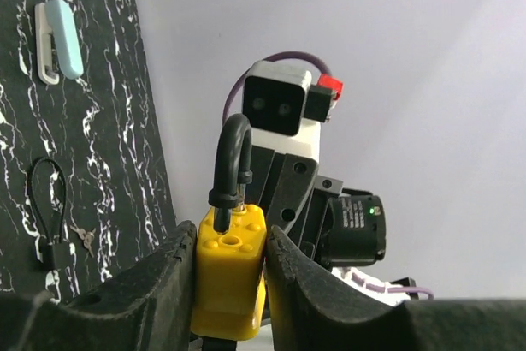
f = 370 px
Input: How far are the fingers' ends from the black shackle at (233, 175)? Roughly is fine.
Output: 3 centimeters from the fingertips.
